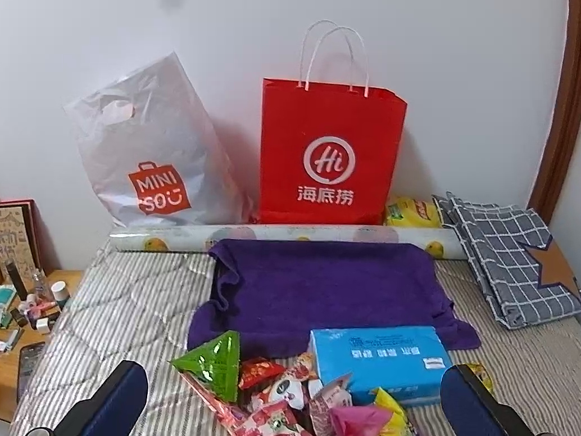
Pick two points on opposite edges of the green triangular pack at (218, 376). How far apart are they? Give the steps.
Real size ≈ 6.9 cm
Edges: (202, 344), (232, 403)
Size in pixels = √((232 − 202)² + (403 − 344)²) = 66 px
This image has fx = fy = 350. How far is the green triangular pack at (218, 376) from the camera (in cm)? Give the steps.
Distance from the camera = focal length × real size / size in pixels = 350 × 6.9 / 66 = 36.6 cm
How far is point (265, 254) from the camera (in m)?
0.558
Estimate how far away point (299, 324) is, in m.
0.459
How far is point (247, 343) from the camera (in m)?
0.392
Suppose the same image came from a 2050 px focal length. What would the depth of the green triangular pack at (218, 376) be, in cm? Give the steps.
Distance from the camera = focal length × real size / size in pixels = 2050 × 6.9 / 66 = 214.3 cm
